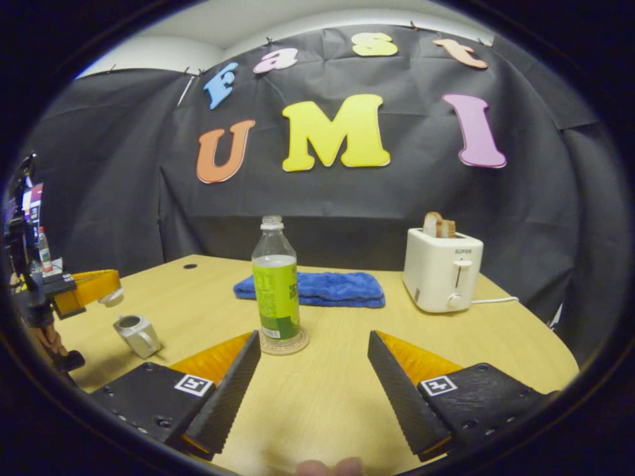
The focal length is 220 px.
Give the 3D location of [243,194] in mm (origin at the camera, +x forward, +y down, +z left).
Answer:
(740, -187, 273)

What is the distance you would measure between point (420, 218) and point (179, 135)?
1275mm

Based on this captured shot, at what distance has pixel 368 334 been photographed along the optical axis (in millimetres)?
314

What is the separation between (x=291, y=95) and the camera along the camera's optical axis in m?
0.652

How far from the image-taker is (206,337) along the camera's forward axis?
0.288m

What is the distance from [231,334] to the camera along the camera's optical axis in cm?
30.8

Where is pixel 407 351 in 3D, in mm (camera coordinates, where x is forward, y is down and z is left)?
(101, 76, -54)

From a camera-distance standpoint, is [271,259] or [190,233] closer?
[271,259]

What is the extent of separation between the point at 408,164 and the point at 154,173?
1242 millimetres

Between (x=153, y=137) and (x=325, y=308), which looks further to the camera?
(x=153, y=137)

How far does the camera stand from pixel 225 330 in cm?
31.7

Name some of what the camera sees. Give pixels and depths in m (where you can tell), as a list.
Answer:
- wooden table (329, 391): 0.189 m
- small silver teapot (137, 334)
- white toaster (442, 270): 0.328 m
- pale lid (110, 298)
- folded blue towel (315, 289): 0.455 m
- round coaster (284, 350): 0.268 m

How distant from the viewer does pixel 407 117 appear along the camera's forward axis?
51.2 cm

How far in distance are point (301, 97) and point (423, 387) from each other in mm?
896

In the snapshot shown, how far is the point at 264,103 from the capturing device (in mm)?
697

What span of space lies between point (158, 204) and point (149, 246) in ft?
0.894

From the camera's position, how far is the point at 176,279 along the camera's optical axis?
1.853 ft

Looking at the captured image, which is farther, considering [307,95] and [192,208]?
[192,208]
